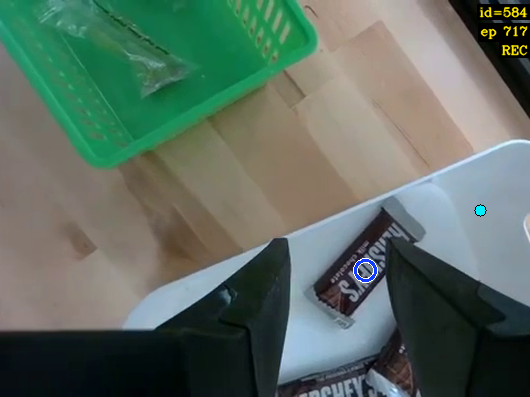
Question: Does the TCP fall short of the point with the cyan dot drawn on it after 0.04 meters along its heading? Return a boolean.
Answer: true

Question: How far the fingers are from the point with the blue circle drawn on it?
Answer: Distance from the claw tips to the point with the blue circle drawn on it is estimated at 0.103 meters.

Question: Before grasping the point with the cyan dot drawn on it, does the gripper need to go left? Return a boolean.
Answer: false

